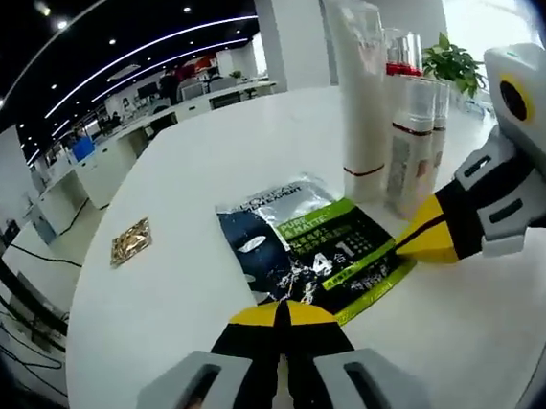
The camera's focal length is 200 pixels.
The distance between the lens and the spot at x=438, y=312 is 3.3 inches.
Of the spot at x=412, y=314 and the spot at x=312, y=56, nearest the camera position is the spot at x=412, y=314.
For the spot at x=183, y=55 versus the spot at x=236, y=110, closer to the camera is the spot at x=236, y=110.
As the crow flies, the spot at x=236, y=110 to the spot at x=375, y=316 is 29.8 inches.
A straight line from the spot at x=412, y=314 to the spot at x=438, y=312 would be 0.8 inches long.
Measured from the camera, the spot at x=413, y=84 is 3.7 inches away.
